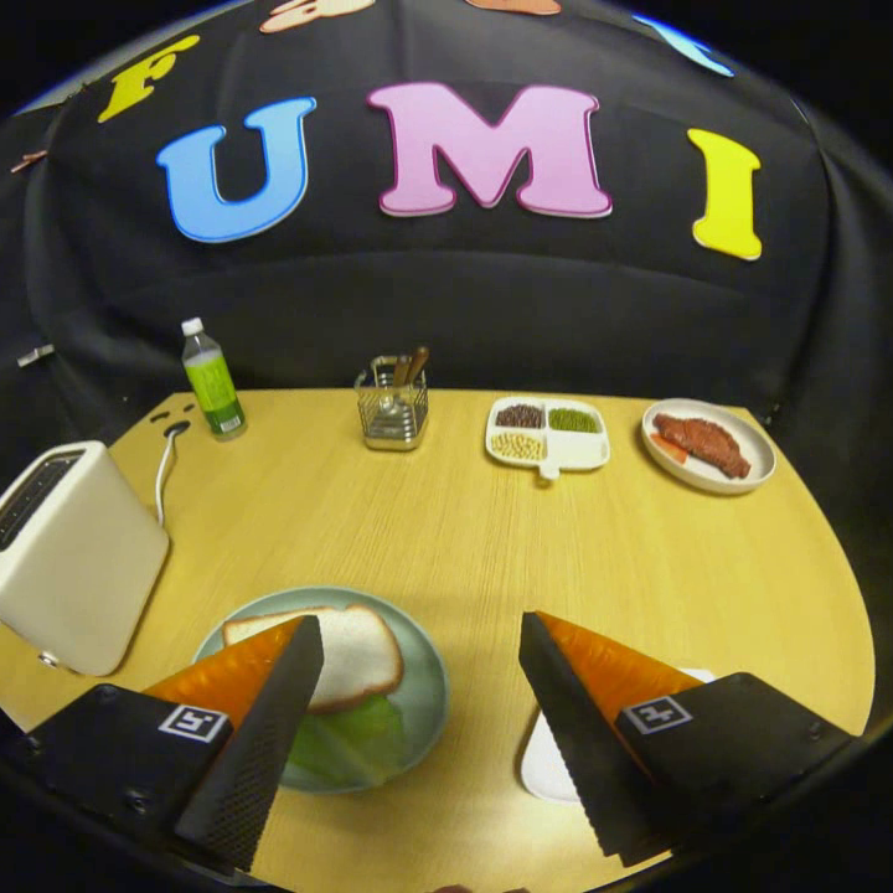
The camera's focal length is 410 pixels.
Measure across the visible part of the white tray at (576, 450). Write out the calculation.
Real size ≈ 16.1 cm
Edges: (485, 432), (609, 444)
Apparent size = √((609 - 485)² + (444 - 432)²) = 125 px
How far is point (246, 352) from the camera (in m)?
0.718
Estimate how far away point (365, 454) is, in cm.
53.5
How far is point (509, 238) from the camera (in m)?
0.525
